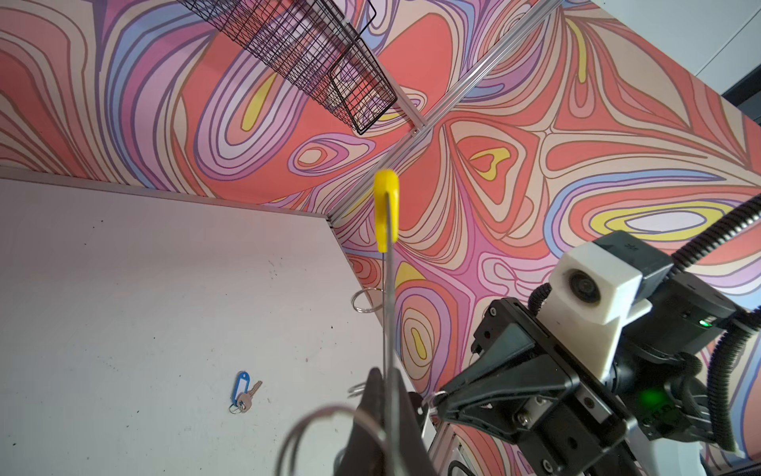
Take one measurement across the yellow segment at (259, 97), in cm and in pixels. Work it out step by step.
True size ≈ 11.3 cm
Opposite edges: (244, 130), (268, 78)
Size in pixels = √((268 - 244)² + (130 - 78)²) = 57 px
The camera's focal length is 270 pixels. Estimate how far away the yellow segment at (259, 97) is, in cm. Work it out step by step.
Depth = focal length × true size / size in pixels = 270 × 11.3 / 57 = 53.5 cm
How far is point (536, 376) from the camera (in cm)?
16.5
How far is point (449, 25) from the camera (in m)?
0.634
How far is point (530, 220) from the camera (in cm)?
71.1
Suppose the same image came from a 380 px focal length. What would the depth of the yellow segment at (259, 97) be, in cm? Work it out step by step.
Depth = focal length × true size / size in pixels = 380 × 11.3 / 57 = 75.3 cm
